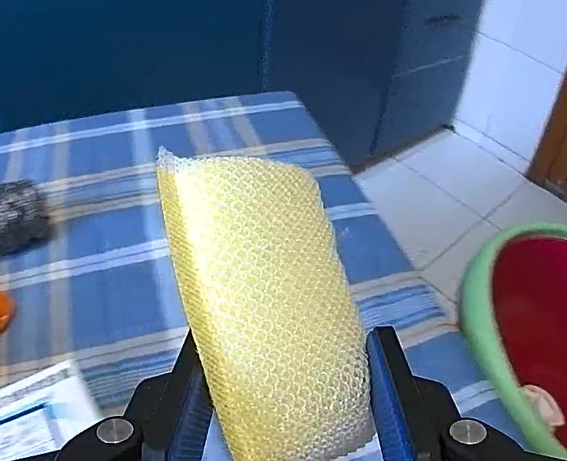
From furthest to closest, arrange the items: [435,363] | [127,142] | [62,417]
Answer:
[127,142] → [435,363] → [62,417]

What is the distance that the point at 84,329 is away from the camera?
250 millimetres

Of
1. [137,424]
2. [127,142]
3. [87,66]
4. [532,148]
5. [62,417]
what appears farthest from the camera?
[532,148]

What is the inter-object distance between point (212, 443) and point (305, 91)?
819mm

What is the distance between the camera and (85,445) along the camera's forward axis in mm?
73

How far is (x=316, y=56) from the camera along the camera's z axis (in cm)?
89.6

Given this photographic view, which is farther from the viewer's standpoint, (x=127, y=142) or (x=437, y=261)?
(x=437, y=261)

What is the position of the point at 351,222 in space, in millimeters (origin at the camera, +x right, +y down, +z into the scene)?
(45, -5, 328)

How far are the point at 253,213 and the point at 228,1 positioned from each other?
0.68m

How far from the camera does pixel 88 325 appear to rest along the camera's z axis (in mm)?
252

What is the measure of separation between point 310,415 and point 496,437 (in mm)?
43

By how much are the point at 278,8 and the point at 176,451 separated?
2.628 feet

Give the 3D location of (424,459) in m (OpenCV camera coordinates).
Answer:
(0.023, 0.038, 0.072)

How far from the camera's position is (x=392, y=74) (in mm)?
1093

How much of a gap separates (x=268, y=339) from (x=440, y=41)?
1237 millimetres

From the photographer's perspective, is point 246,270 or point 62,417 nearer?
point 246,270

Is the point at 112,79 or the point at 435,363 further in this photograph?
the point at 112,79

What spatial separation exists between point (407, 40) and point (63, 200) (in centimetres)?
95.8

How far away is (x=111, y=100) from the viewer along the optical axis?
665 millimetres

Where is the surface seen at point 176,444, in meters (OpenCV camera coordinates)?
(-0.018, 0.037, 0.077)

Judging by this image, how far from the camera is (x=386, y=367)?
99mm

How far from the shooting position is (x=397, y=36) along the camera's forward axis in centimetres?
102.2

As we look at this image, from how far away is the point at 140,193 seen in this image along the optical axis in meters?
0.33
